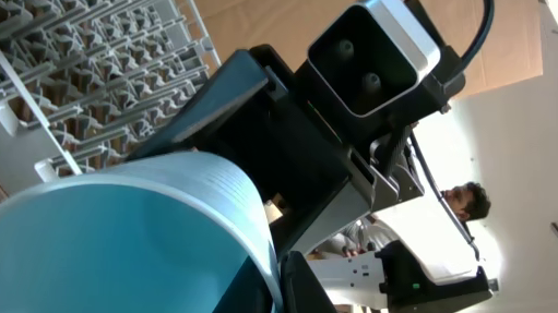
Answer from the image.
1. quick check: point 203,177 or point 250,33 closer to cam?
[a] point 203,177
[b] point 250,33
[a] point 203,177
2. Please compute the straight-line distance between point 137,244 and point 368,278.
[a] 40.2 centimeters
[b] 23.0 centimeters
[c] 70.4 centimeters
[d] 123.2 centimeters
[a] 40.2 centimeters
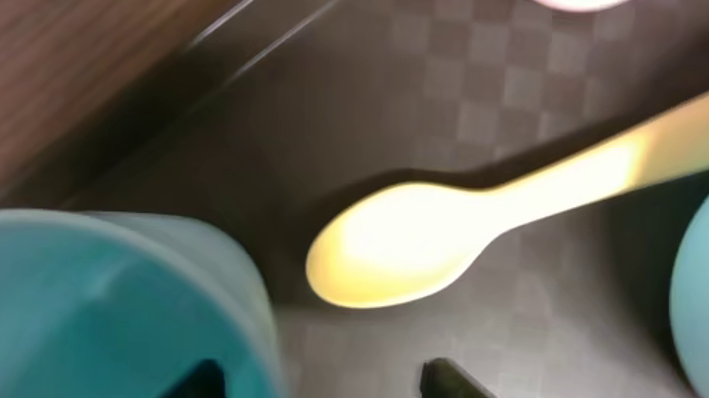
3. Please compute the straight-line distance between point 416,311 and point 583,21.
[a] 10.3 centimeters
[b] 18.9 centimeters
[a] 10.3 centimeters
